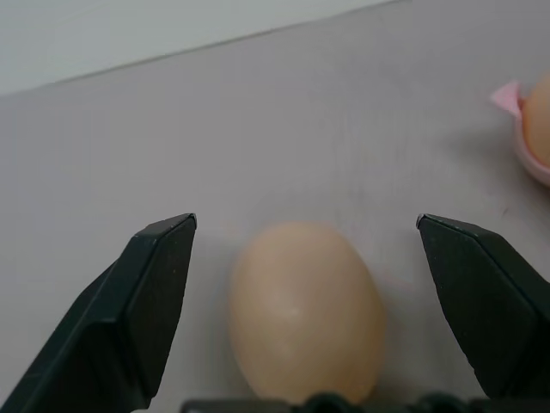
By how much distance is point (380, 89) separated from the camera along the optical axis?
0.149m

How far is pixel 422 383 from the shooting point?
8.0 cm

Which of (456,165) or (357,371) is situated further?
(456,165)

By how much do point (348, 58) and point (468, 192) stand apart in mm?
88

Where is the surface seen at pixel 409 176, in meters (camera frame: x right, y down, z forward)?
(0.048, -0.011, 0.122)

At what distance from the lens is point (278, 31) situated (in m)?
0.182

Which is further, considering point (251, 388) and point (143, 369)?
point (251, 388)

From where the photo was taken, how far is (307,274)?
83mm

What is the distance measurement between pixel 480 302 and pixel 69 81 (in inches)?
8.26

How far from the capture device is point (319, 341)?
7.4 centimetres

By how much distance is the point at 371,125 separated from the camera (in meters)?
0.138

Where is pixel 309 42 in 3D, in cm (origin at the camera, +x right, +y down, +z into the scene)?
(1.8, -8.5, 17.4)

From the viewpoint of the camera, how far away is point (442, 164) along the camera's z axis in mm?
123

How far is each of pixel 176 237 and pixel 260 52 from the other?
126 mm

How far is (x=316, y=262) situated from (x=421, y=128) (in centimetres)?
8.2

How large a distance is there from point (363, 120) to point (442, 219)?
0.209 feet

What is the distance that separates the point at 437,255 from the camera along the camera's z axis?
8.9cm

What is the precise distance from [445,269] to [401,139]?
63mm

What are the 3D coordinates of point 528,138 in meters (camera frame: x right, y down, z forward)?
(0.078, -0.021, 0.103)

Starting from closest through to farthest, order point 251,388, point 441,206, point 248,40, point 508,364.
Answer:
point 508,364
point 251,388
point 441,206
point 248,40

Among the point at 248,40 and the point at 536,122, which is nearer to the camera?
the point at 536,122

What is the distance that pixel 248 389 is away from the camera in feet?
0.281

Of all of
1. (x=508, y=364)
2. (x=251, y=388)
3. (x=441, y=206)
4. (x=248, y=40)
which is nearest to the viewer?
(x=508, y=364)
